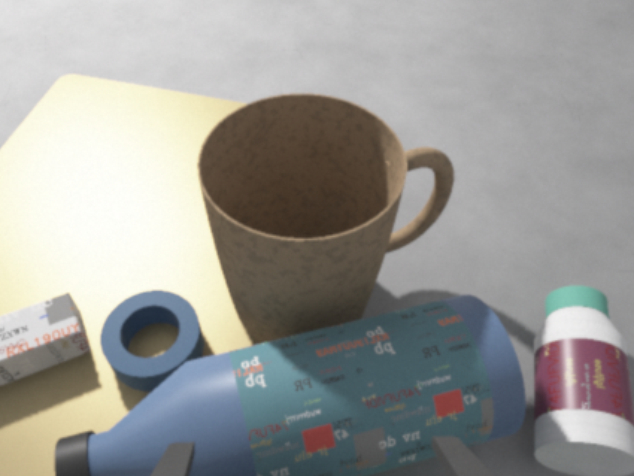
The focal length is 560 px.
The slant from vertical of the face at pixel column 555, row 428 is 34 deg.
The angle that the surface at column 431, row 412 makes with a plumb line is 46 deg.
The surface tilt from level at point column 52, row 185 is 0 deg.
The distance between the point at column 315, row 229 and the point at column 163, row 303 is 10.3 centimeters.
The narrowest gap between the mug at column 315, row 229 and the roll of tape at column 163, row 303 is 2.0 centimeters.
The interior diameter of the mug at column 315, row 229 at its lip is 9.0 centimeters.
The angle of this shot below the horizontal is 51 deg.
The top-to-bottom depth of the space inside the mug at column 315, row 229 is 10.2 centimeters.
